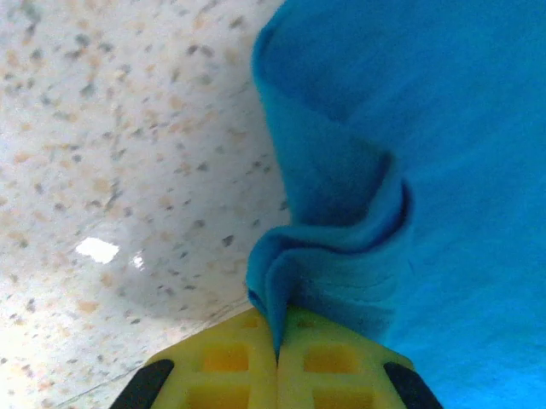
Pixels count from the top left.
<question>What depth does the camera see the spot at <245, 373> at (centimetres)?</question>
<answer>6.0 cm</answer>
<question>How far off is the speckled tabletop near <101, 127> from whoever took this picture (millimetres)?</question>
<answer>77 mm</answer>
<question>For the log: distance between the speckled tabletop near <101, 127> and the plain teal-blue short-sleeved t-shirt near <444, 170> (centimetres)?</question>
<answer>8.5 cm</answer>
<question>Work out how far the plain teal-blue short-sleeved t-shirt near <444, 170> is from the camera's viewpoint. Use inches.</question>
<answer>3.4 in</answer>
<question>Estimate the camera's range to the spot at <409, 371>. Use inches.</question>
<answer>2.4 in</answer>
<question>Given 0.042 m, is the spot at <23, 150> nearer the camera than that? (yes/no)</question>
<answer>No</answer>
